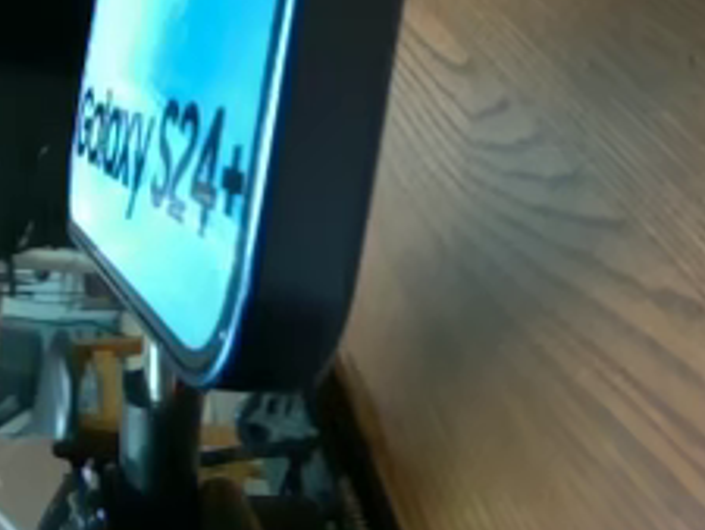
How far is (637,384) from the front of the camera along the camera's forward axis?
0.361 meters

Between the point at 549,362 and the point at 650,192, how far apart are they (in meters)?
0.080

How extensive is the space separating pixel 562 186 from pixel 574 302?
44 mm

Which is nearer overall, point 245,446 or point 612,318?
point 612,318

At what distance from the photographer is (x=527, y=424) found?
16.36 inches

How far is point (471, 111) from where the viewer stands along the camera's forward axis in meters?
0.465

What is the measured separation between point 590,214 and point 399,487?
0.181m

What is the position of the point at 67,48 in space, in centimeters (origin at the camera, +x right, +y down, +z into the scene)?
(-7.1, -5.4, 24.3)

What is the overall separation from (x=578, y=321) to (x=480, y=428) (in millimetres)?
77

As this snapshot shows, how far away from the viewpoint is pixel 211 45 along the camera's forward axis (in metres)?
0.073

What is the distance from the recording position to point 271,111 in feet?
0.202

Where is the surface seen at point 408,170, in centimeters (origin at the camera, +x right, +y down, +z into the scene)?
(2.6, -4.7, 51.4)

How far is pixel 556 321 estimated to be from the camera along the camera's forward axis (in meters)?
0.402

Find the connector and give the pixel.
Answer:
(148, 415)

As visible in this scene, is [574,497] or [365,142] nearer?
[365,142]

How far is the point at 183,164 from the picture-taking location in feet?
0.254

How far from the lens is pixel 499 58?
446 millimetres

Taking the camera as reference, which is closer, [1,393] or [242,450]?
[242,450]
